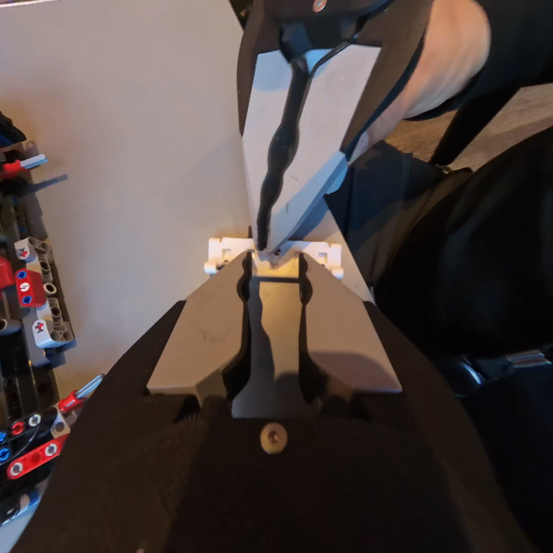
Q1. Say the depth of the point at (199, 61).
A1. roughly 20.4 centimetres

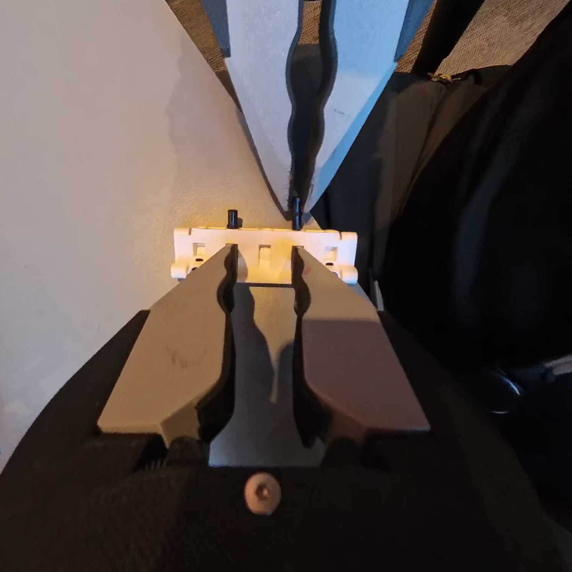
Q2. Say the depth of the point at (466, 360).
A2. roughly 18.2 centimetres

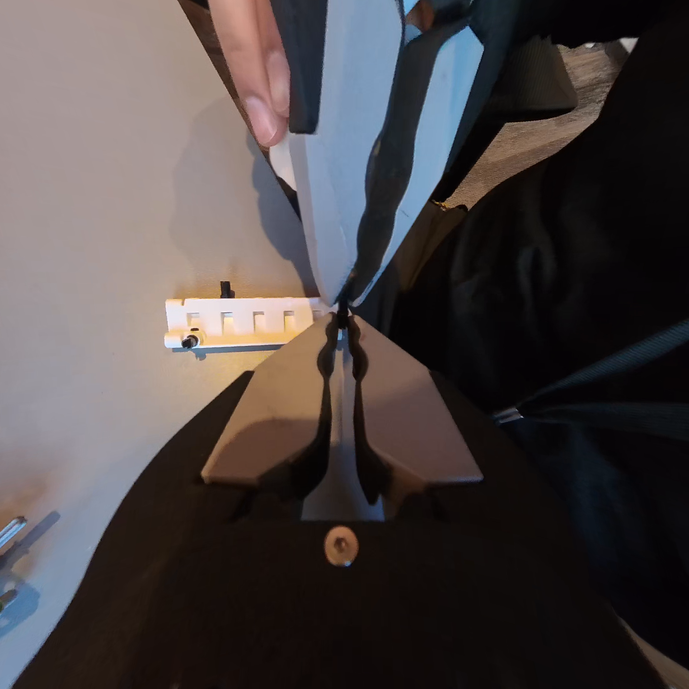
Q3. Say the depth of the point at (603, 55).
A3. roughly 139.3 centimetres

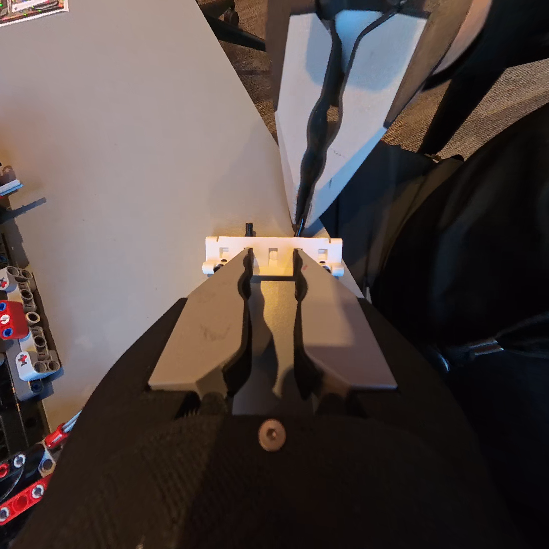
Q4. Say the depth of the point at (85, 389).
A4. roughly 13.9 centimetres

